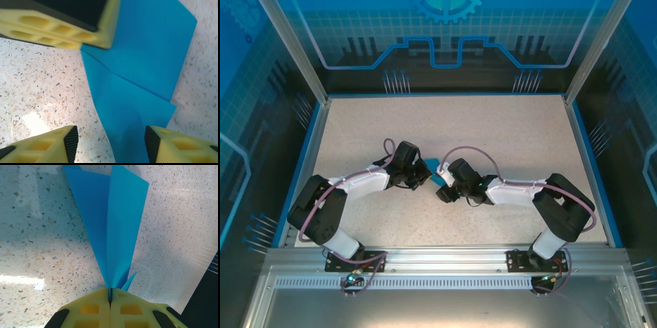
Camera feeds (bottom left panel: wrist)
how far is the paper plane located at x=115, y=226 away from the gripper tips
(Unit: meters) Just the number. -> 0.06
